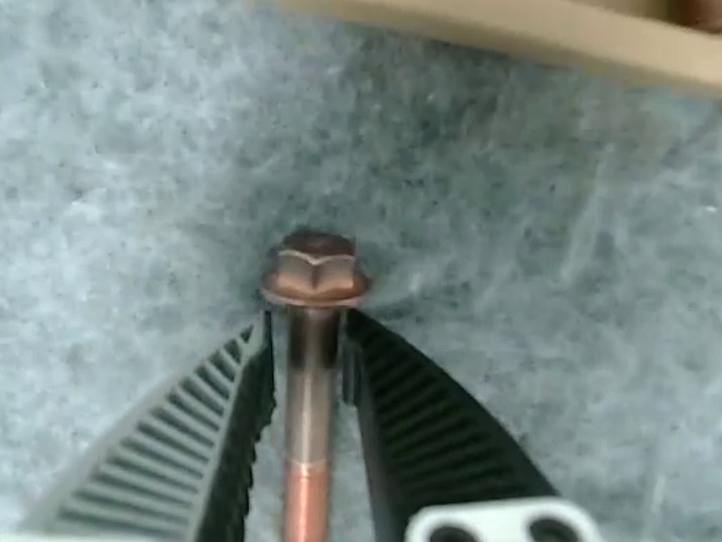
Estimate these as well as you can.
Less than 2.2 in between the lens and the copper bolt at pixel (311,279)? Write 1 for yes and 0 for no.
0
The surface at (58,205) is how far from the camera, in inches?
roughly 5.0 in
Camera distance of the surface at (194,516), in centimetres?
roughly 7.8 cm
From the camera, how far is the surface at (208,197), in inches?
roughly 5.1 in
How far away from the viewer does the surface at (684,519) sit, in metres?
roughly 0.157 m
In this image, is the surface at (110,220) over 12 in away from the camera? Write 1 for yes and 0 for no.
0
